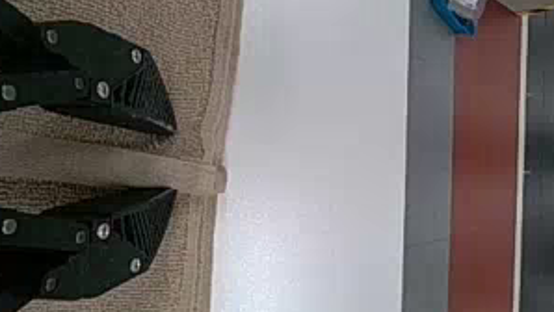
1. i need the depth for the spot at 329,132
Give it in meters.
0.30
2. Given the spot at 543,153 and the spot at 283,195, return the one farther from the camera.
spot at 543,153
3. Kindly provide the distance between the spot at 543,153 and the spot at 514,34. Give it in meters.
0.94
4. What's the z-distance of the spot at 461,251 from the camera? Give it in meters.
2.03
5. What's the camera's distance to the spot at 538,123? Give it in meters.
2.71
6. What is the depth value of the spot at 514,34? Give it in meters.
2.42
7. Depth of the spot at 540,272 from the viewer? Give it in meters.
2.77
